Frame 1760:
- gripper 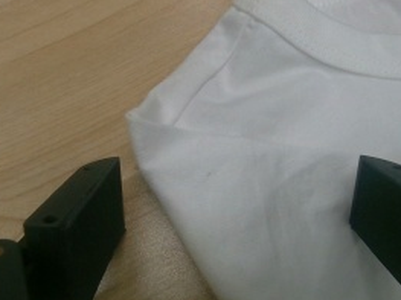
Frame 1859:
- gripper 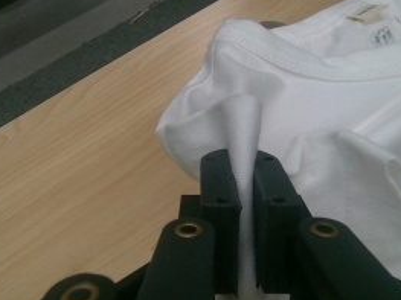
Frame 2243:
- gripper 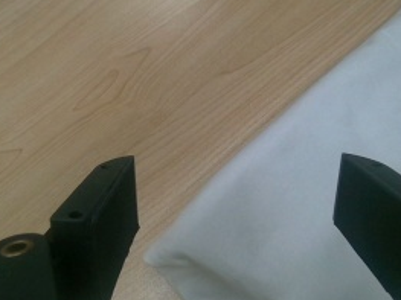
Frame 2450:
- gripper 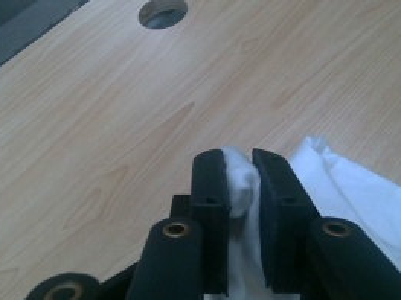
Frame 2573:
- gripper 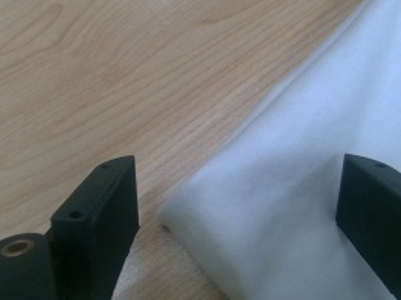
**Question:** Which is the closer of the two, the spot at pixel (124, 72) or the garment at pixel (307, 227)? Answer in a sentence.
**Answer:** The garment at pixel (307, 227) is nearer the lens.

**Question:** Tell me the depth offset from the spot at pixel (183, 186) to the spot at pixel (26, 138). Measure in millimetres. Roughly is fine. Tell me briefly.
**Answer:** 23 millimeters, approximately.

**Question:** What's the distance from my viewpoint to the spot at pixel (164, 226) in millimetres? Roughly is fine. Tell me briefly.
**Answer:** Around 117 millimeters.

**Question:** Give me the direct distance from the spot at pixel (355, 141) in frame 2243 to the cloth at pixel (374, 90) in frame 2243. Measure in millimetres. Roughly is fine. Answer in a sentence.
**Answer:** I get 32 millimeters.

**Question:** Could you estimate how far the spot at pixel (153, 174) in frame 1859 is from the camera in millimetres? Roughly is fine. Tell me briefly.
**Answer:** Roughly 254 millimeters.

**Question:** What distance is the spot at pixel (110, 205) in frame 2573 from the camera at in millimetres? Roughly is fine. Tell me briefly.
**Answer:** 76 millimeters or so.

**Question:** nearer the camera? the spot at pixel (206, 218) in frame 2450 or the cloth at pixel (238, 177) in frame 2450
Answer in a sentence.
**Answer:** The spot at pixel (206, 218) in frame 2450 is closer.

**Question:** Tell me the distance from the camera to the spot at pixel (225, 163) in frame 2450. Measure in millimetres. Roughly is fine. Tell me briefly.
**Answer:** 107 millimeters, roughly.

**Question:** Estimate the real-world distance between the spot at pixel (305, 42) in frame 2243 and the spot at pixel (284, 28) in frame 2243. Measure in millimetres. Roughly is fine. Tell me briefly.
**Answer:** Estimated: 17 millimeters.

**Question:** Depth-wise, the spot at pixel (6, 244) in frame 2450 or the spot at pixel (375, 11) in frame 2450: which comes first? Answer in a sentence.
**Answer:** The spot at pixel (6, 244) in frame 2450 is closer to the camera.

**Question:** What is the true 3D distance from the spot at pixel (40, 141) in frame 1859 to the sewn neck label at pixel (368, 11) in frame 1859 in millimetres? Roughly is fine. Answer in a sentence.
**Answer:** It's about 264 millimeters.

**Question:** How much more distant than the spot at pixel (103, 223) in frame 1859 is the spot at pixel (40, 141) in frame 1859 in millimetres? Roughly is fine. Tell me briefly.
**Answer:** By about 53 millimeters.

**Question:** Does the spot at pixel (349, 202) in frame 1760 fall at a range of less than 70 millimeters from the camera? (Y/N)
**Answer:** N.

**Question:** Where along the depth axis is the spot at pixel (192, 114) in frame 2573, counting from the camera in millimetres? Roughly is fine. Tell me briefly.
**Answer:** Roughly 132 millimeters from the viewpoint.

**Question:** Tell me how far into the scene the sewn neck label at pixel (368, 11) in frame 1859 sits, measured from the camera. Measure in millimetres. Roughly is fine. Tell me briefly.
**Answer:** Estimated at 150 millimeters.

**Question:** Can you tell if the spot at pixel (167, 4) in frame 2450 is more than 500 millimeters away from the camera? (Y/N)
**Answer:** N.

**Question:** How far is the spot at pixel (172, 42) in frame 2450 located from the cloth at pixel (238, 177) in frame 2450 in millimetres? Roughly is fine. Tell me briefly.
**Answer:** 233 millimeters

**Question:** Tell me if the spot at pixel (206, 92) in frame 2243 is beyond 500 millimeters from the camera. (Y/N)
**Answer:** N.

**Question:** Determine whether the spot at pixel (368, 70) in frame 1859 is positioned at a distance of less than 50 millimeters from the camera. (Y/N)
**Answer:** N.

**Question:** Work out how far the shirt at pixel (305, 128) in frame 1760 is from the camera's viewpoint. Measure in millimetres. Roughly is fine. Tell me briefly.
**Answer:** About 117 millimeters.

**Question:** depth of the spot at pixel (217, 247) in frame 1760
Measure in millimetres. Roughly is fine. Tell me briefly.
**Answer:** Roughly 101 millimeters from the viewpoint.

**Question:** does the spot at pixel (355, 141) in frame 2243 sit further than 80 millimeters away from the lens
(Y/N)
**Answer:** Y.

